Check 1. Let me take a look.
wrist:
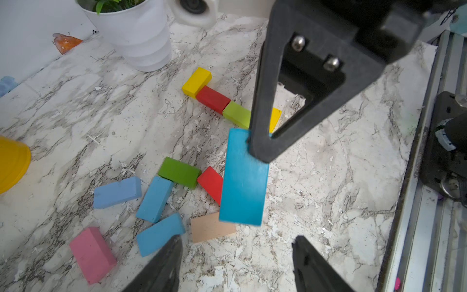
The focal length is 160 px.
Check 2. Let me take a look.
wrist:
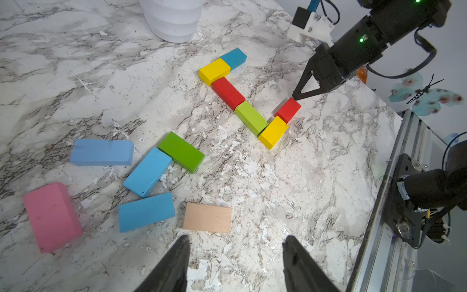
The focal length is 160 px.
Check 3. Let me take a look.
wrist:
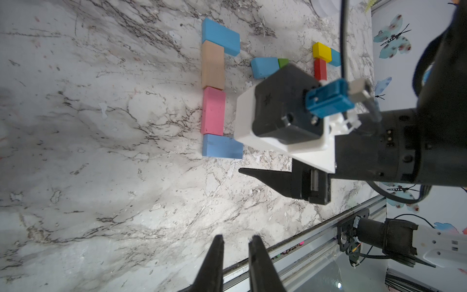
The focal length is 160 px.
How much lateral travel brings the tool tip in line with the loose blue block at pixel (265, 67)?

Right: 0.052 m.

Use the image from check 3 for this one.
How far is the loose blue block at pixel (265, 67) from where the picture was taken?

0.281 m.

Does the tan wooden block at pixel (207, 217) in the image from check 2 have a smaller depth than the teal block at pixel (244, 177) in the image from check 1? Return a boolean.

False

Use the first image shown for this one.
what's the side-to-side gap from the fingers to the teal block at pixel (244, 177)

Right: 0.005 m.

